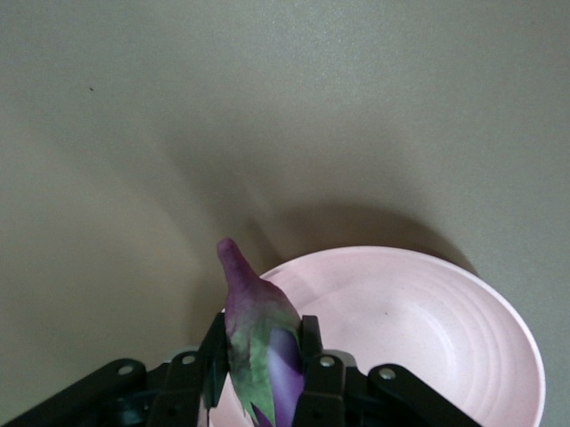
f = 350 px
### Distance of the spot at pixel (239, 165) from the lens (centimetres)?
19.5 cm.

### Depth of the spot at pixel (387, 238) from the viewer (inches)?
It's 7.8 in away.

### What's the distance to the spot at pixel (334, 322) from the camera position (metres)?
Approximately 0.210 m.

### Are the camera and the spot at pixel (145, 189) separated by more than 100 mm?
yep

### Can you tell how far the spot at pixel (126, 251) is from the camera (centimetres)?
It's roughly 21.7 cm from the lens.

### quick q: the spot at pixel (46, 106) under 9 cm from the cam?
nope

